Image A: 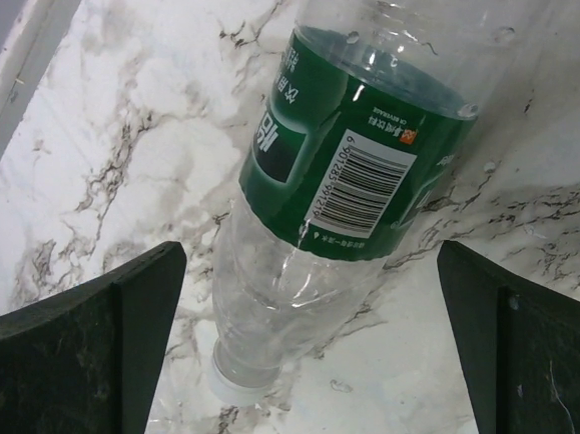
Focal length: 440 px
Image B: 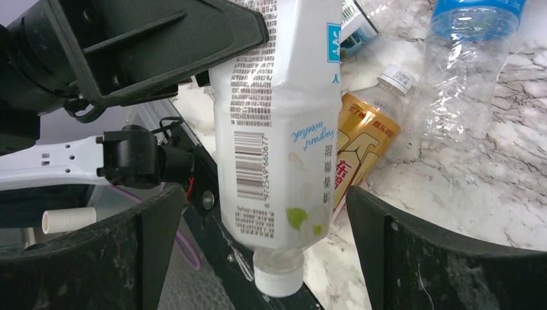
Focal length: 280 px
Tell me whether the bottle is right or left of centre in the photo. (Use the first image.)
Right.

